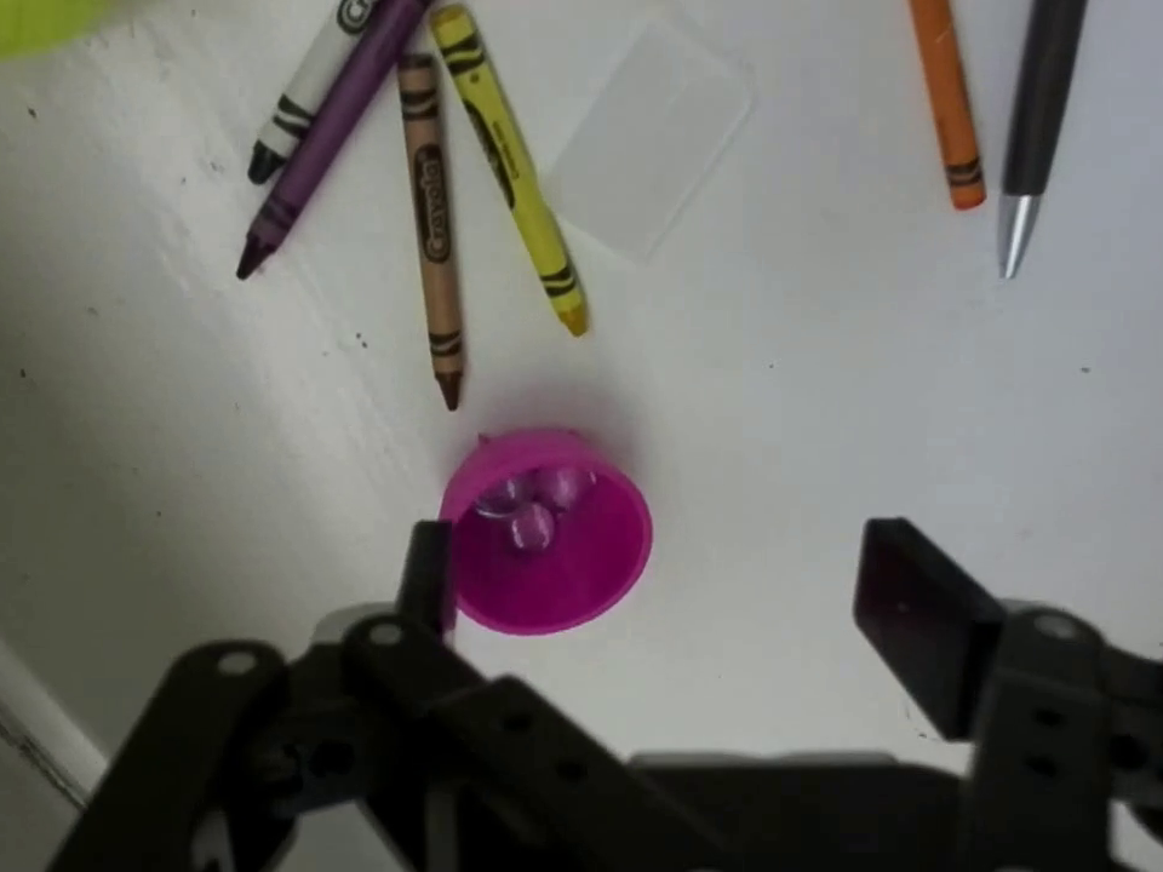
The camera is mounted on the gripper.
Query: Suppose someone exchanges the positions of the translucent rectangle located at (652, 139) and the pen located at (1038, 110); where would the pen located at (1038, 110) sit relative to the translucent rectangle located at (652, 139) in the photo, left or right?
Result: left
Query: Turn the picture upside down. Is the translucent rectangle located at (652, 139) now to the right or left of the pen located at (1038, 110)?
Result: right
